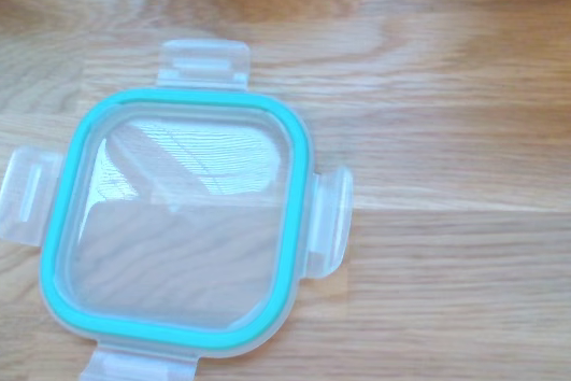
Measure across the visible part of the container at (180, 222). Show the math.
Physical size ≈ 15.0 cm
Edges: (50, 311), (304, 126)
Apparent size = √((304 − 50)² + (311 − 126)²) = 314 px
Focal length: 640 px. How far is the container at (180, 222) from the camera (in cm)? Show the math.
Distance = focal length × physical size ÷ apparent size = 640 × 15.0 ÷ 314 = 30.6 cm
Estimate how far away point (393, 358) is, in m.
0.276
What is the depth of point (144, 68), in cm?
35.1
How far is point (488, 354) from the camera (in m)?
0.268
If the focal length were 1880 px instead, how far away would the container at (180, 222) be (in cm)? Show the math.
Distance = focal length × physical size ÷ apparent size = 1880 × 15.0 ÷ 314 = 89.8 cm
